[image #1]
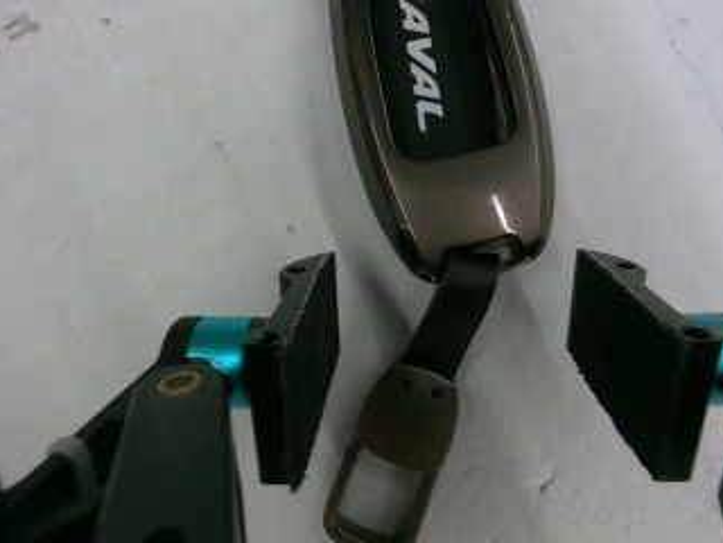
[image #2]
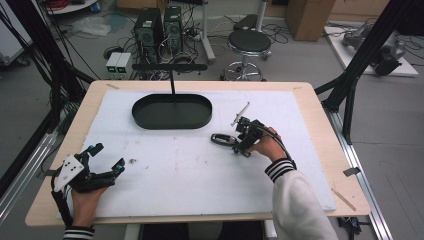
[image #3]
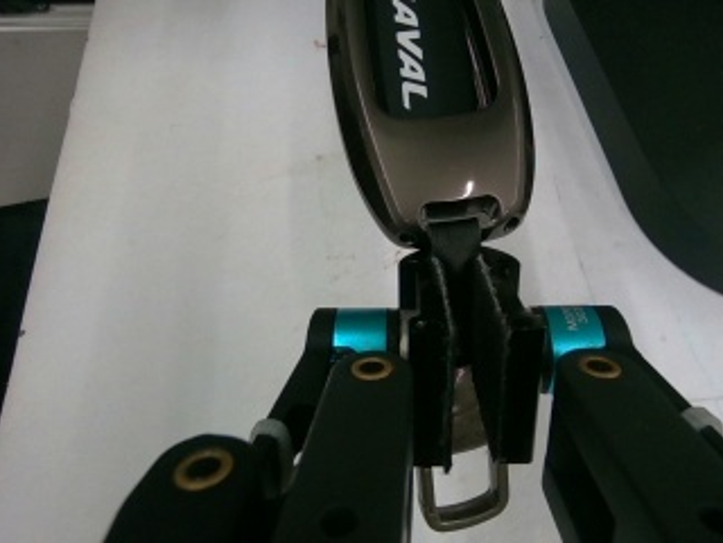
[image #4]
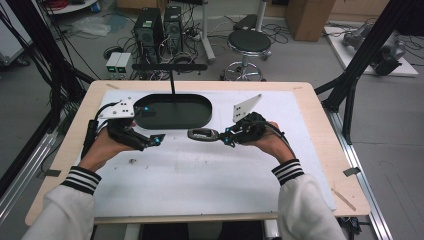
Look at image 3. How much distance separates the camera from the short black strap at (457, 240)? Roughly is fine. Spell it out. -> three inches
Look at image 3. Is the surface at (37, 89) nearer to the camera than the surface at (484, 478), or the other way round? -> the surface at (484, 478)
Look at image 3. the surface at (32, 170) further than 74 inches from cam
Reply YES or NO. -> NO
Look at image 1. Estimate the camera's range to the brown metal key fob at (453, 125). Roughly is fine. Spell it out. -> four inches
